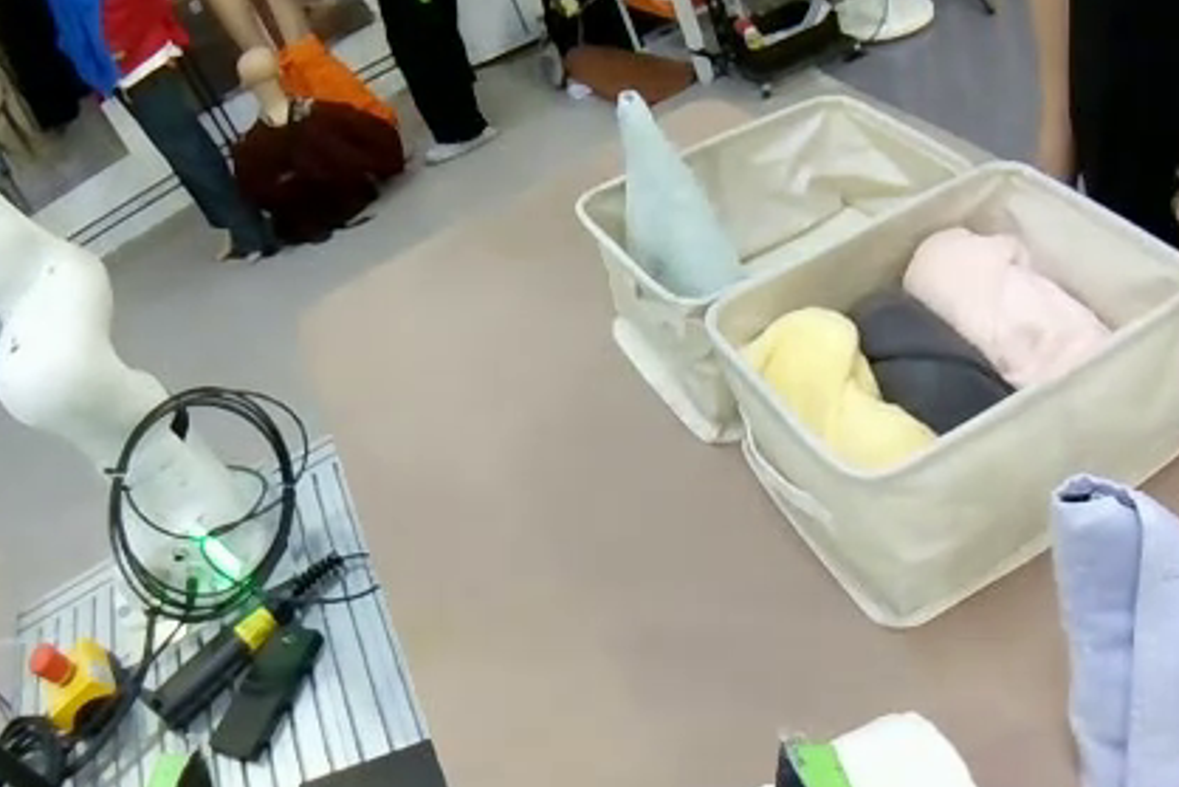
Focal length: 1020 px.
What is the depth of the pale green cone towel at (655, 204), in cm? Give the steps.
Real size ≈ 6.7 cm
Edge pixels: (627, 225), (694, 178)
Size in the image = √((694 - 627)² + (225 - 178)²) = 82 px
Distance = focal length × real size / size in the image = 1020 × 6.7 / 82 = 83.3 cm
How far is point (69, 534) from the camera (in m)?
2.82
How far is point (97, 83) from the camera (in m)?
3.42
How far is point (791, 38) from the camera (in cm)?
295.9
